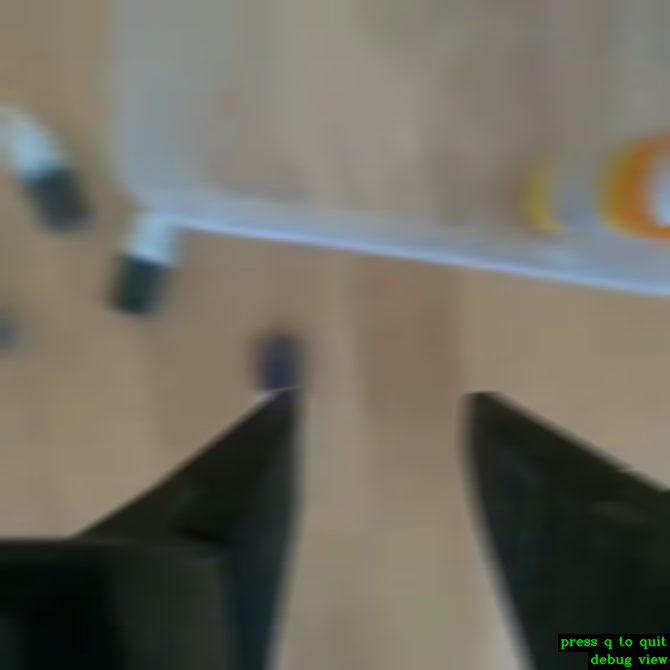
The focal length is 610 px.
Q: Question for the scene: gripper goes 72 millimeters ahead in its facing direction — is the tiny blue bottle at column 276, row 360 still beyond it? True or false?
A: true
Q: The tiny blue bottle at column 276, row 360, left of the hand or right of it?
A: Easy: left.
